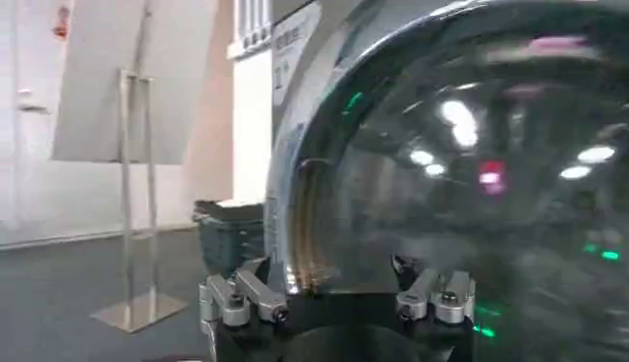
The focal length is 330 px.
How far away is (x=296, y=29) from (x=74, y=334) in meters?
1.448

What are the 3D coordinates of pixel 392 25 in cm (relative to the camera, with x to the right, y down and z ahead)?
(7.1, -15.5, 30.9)

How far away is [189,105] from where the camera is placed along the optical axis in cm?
152.2

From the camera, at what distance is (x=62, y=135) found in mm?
1181

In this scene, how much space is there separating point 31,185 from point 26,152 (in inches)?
9.86

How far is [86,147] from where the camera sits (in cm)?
124.8

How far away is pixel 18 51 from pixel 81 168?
924mm

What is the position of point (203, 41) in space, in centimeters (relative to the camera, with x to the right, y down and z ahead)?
(-53.2, -67.6, 150.4)

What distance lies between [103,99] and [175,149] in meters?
0.351

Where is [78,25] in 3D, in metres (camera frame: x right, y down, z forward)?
(-0.848, -0.572, 1.136)

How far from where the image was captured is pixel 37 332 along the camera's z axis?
1266 millimetres

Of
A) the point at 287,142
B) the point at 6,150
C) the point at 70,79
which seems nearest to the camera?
the point at 287,142

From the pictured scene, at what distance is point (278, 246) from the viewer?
0.465 metres

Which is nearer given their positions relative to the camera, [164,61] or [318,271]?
[318,271]

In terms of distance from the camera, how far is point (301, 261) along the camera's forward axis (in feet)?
1.510

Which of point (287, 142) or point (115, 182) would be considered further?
point (115, 182)

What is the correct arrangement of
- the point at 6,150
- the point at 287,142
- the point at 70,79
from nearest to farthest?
1. the point at 287,142
2. the point at 70,79
3. the point at 6,150

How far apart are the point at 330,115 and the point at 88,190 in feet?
10.078

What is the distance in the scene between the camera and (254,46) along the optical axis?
1997mm

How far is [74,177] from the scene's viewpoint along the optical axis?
2.677 metres

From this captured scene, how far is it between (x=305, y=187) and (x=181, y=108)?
1.271 metres

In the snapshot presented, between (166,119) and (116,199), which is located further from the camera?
(116,199)

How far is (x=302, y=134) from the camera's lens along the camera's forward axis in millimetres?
417
